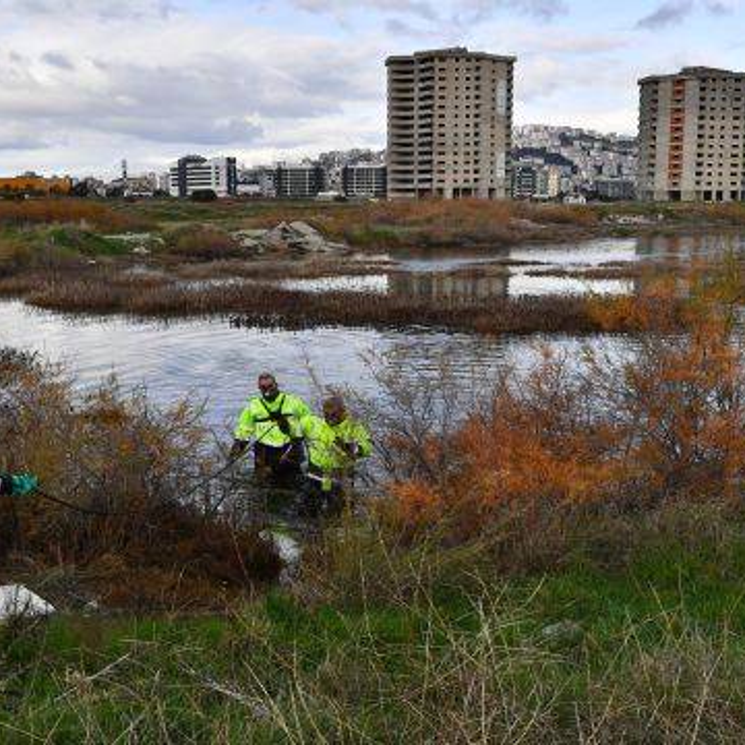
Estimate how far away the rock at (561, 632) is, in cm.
608.6
